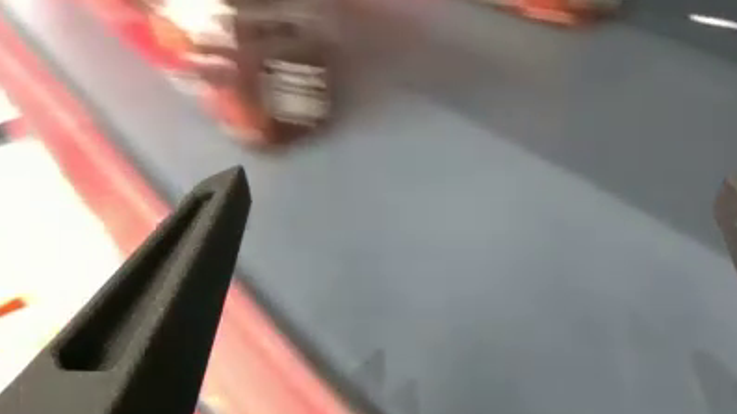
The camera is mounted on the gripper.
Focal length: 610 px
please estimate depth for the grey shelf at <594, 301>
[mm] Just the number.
212

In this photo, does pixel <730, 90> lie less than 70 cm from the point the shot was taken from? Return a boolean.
True

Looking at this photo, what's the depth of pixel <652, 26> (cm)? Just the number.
36.5

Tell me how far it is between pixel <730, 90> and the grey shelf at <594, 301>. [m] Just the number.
0.174

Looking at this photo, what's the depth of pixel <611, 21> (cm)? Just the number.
37.7

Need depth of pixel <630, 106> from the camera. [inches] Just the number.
11.8

